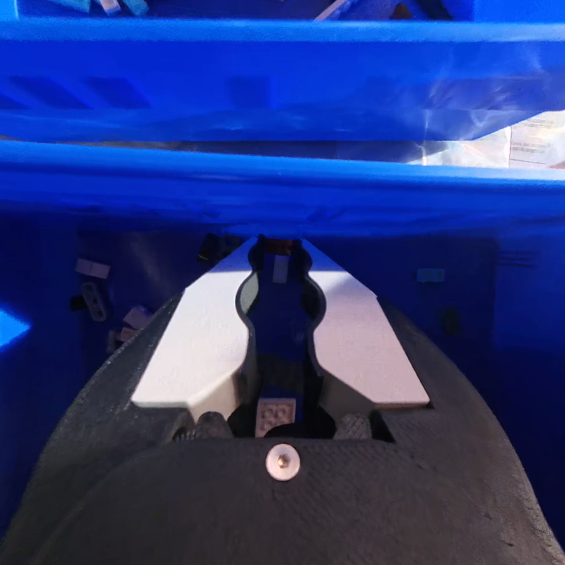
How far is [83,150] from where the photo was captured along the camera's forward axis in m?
0.065

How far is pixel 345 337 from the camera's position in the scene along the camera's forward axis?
8.2cm

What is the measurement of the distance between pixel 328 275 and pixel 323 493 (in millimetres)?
71

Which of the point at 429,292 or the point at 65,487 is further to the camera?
the point at 429,292

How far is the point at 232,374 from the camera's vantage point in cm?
7.1

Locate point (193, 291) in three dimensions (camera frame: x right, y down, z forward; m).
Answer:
(-0.031, 0.003, 0.097)

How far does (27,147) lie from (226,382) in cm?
7.2

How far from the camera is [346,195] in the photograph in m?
0.085

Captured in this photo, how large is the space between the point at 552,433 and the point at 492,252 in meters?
0.105

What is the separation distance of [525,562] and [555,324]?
0.510 feet

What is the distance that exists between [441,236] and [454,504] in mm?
159

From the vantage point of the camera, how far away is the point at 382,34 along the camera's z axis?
6.6 centimetres

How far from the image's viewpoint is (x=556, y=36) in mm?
68

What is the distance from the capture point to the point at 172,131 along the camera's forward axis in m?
0.135

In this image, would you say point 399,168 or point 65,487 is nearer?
point 65,487

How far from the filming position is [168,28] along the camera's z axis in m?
0.064

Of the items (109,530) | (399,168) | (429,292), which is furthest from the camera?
(429,292)

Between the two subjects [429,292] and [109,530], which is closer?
[109,530]

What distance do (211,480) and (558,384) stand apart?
0.620 feet

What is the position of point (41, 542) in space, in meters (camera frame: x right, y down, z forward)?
(-0.038, 0.040, 0.046)

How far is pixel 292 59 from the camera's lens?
73mm

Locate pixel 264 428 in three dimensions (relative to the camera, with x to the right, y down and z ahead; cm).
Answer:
(-1.1, 9.1, 18.0)

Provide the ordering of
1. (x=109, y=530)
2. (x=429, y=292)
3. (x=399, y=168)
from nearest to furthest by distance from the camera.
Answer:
1. (x=109, y=530)
2. (x=399, y=168)
3. (x=429, y=292)
